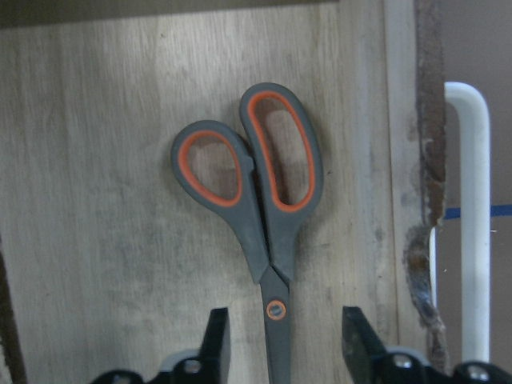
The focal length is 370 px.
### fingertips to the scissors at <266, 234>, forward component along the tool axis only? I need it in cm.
Ignoring sideways offset, the scissors at <266, 234> is ahead of the fingertips along the approach axis by 5.0 centimetres.

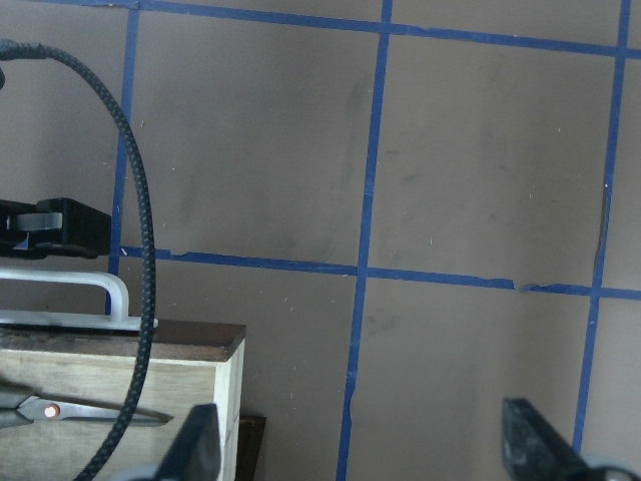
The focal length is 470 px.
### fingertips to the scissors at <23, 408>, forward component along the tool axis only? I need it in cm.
Ignoring sideways offset, the scissors at <23, 408> is ahead of the fingertips along the approach axis by 16.5 centimetres.

